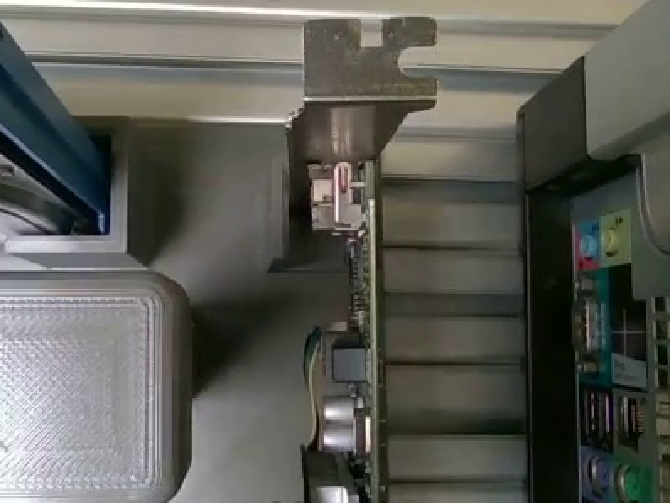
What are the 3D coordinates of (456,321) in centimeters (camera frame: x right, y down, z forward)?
(4.1, 2.4, 23.1)

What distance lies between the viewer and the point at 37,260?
0.611 feet

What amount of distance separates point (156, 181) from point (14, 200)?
0.255 feet

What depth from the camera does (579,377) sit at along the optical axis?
8.39 inches

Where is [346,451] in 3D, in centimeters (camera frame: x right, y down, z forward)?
(0.3, 4.4, 14.5)

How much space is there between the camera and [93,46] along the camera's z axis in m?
0.228

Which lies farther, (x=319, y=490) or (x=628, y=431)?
(x=628, y=431)

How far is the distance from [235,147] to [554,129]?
0.101 meters

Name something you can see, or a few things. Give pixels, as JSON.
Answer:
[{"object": "gpu", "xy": [355, 286]}]

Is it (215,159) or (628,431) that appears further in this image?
(215,159)

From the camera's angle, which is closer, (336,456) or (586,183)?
(336,456)

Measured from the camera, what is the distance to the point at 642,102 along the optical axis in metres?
0.162

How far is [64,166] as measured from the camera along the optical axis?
147mm

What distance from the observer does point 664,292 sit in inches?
6.92

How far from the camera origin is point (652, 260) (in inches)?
7.12

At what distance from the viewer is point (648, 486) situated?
7.03 inches

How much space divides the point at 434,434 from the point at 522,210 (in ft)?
0.265

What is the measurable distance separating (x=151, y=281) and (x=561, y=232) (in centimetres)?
17.2
